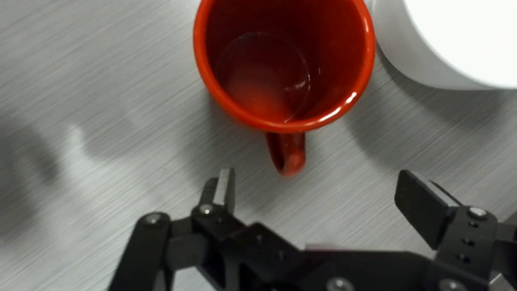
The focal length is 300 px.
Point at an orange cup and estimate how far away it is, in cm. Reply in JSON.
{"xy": [258, 76], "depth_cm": 22.0}
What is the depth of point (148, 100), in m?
0.213
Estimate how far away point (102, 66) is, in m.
0.209
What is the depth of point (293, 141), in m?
0.163
